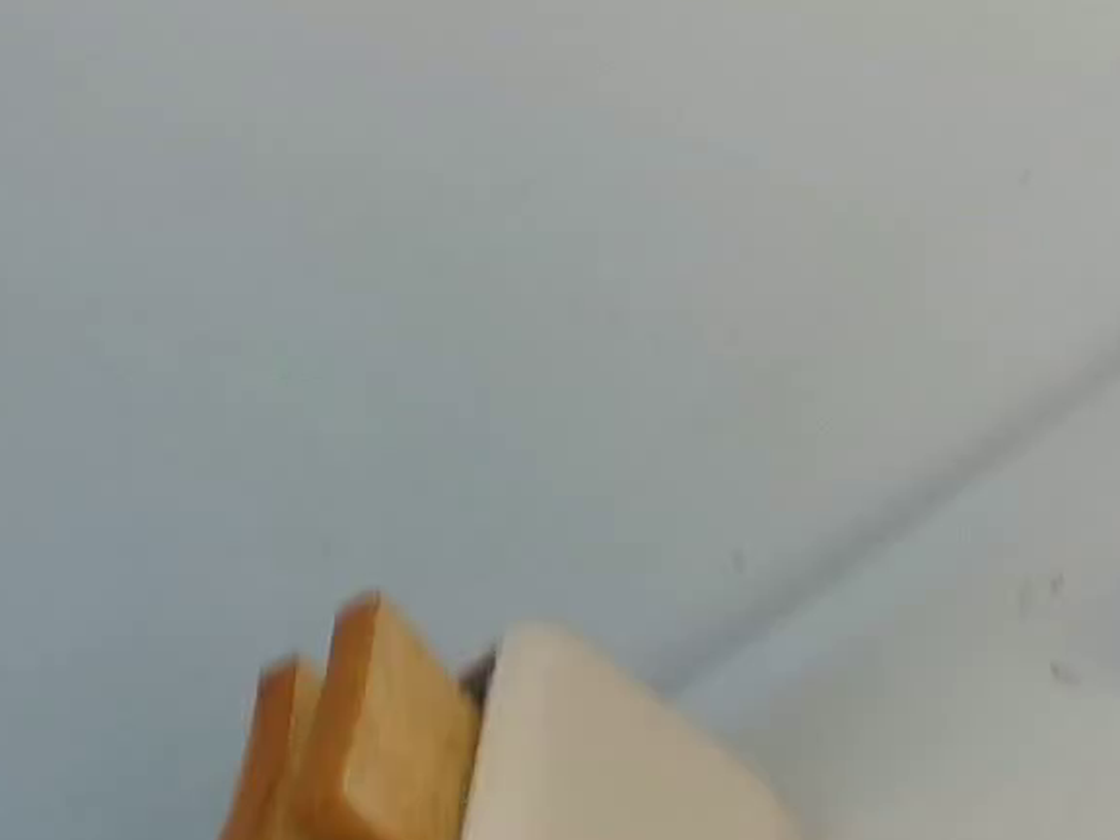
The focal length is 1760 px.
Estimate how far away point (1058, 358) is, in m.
0.804
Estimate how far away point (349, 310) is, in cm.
80.9
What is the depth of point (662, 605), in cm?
88.8
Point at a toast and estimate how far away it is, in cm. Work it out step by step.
Pixel: (393, 734)
Edges: (309, 737), (470, 777)
Size in pixels = sqrt((470 - 309)^2 + (777 - 737)^2) = 166 px
True size: about 5.4 cm
Depth = focal length * true size / size in pixels = 1760 * 5.4 / 166 = 57.3 cm
